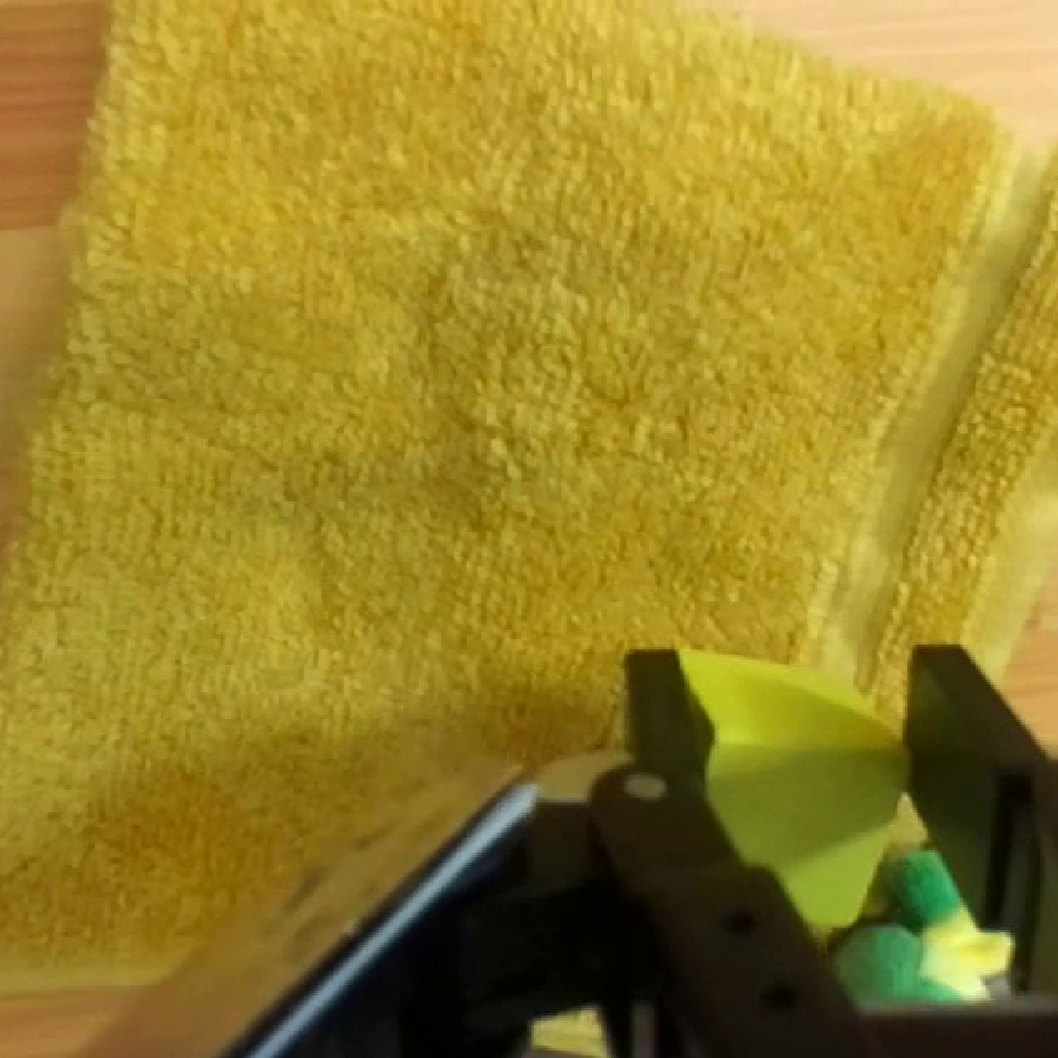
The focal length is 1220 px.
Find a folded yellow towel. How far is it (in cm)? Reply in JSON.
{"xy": [483, 366], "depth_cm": 18.6}
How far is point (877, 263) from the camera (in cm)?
19.1
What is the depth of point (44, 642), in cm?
18.7
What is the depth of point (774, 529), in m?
0.21
